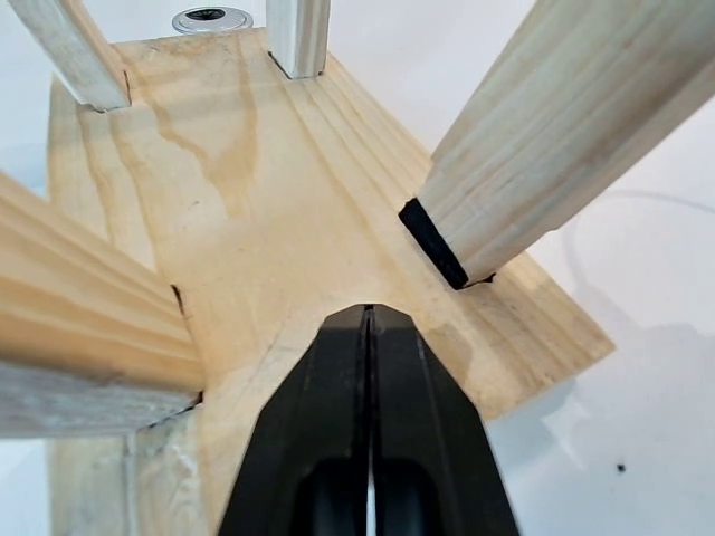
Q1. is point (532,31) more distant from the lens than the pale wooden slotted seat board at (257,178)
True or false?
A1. False.

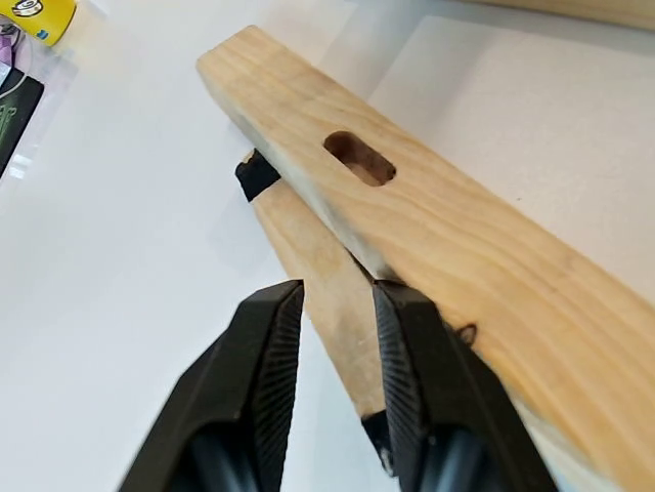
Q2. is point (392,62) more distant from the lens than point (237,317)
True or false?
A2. True.

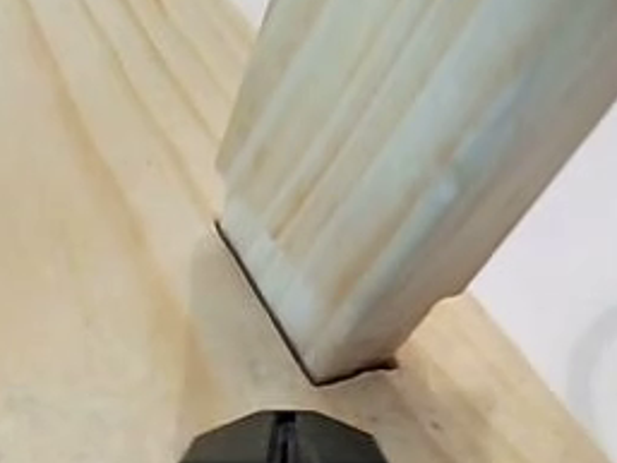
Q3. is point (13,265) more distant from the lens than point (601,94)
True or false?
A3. True.

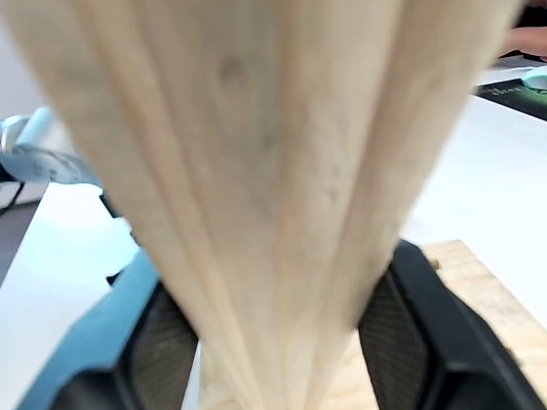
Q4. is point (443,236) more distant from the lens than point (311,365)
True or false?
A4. True.

